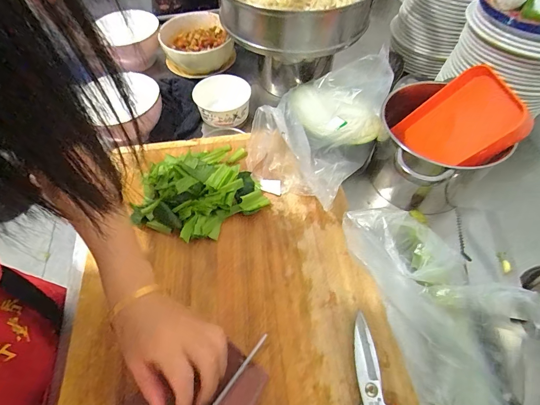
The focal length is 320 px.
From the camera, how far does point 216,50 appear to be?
643mm

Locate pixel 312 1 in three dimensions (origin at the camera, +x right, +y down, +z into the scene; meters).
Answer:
(0.079, -0.379, 0.603)

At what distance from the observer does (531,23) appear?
17.11 inches

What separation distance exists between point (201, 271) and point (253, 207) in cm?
11.4

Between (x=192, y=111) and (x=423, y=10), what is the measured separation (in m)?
0.494

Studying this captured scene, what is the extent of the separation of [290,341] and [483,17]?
539mm

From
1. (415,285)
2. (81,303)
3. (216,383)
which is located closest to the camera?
(216,383)

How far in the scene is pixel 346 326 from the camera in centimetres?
38.1

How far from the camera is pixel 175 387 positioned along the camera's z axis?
0.262 meters

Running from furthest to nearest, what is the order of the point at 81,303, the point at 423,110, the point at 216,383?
the point at 423,110, the point at 81,303, the point at 216,383

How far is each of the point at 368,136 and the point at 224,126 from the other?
26.0 centimetres

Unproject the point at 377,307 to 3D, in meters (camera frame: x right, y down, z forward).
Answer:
(0.131, 0.128, 0.390)

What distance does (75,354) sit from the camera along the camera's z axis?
1.221 feet

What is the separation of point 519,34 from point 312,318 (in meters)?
0.478

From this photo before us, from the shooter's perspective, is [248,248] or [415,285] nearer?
[415,285]

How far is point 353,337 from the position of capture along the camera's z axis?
0.372m

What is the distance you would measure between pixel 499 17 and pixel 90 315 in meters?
0.683

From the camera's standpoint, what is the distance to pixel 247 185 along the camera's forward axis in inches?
19.33

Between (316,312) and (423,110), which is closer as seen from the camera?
(316,312)

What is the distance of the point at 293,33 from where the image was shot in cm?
56.1

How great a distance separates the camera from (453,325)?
1.132ft

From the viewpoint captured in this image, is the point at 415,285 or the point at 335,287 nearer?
the point at 415,285

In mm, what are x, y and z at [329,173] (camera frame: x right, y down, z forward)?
(78, -39, 422)
